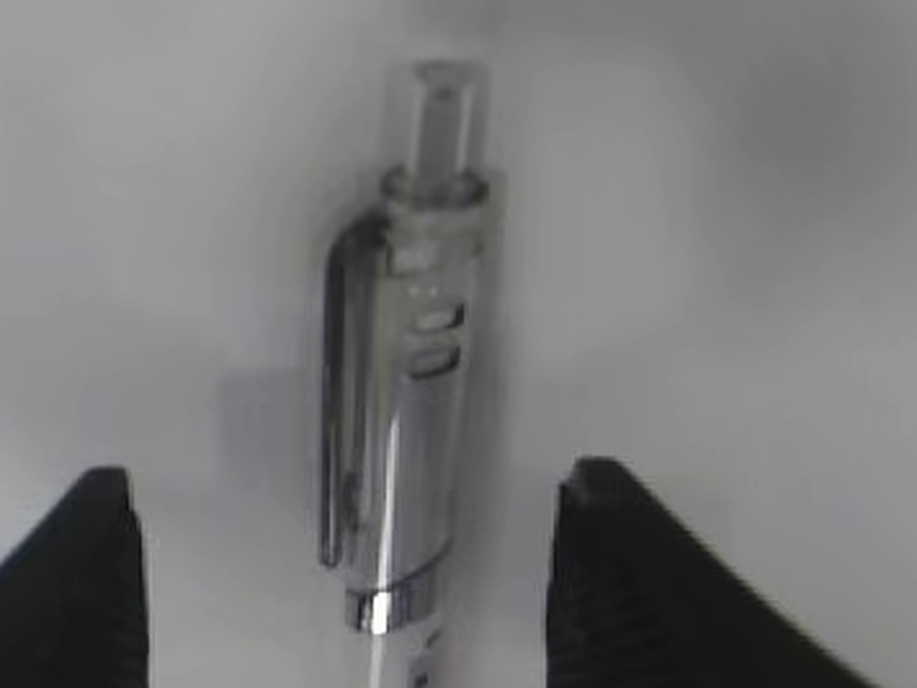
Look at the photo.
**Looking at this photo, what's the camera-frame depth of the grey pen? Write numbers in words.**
Thirteen centimetres.

